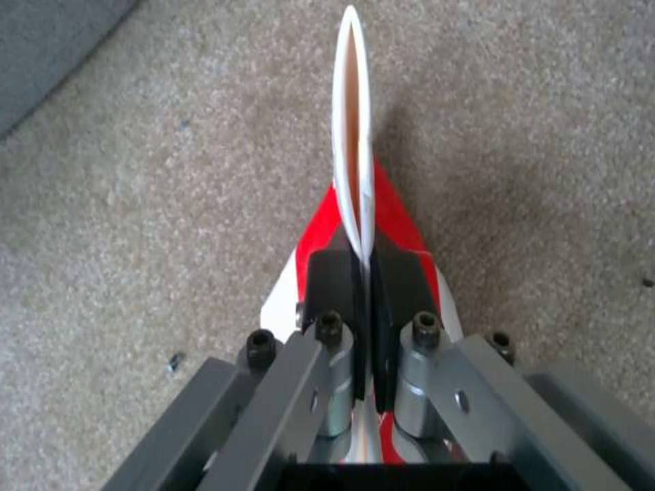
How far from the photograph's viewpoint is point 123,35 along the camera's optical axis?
198 millimetres

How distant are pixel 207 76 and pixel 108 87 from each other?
0.065m

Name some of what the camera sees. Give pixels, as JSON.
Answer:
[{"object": "crushed red-and-white paper cup", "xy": [355, 157]}]

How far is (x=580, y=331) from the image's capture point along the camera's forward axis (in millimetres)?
160

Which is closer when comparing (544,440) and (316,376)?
(544,440)

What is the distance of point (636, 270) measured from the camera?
156 mm

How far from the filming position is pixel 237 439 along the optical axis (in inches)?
2.44

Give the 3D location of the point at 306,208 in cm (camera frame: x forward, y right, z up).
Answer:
(18.3, -1.1, 1.6)

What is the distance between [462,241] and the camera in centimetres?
16.8

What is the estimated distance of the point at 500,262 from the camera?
0.542 feet

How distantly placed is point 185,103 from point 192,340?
0.344 ft

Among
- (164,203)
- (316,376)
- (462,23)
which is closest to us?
(316,376)

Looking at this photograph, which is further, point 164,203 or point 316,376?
point 164,203

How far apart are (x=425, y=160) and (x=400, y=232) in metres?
0.041

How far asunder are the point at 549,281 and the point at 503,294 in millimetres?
22

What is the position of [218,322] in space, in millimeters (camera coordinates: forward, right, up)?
(195, -63, -33)

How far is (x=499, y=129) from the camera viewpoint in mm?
163

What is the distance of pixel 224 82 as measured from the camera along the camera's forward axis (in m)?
0.188
